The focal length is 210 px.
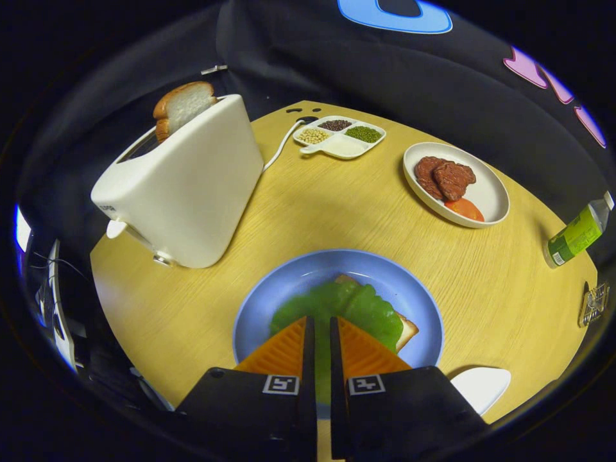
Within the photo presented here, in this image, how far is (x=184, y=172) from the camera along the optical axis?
0.162 meters

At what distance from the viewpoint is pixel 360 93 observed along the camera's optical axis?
0.464m

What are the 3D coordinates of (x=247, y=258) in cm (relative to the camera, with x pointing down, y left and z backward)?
(3.9, 7.5, -25.1)

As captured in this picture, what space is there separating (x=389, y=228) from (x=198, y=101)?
0.296 metres

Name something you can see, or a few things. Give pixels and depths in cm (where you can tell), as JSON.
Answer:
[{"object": "green-labelled bottle", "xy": [576, 235]}, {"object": "bread slice", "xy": [183, 106], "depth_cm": 14.8}, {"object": "blue plate", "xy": [294, 282], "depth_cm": 21.6}, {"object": "leafy greens", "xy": [359, 307]}, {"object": "round wooden table", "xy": [345, 205], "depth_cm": 28.6}, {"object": "white plate", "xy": [490, 192], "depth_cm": 26.9}]

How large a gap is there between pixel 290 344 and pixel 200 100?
27.5cm

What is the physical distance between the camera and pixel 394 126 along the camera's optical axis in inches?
16.77

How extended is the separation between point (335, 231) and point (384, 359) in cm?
19.4

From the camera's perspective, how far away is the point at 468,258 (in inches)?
8.62

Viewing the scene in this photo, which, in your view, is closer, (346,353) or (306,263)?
(346,353)

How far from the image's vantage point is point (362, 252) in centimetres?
20.2

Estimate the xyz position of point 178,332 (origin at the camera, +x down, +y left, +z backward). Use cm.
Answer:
(14.2, 16.7, -19.7)

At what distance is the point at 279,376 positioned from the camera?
0.065 m

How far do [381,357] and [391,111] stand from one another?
0.617 m

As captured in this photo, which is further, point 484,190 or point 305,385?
point 484,190

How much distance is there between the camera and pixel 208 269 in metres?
0.246

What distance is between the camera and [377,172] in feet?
1.060
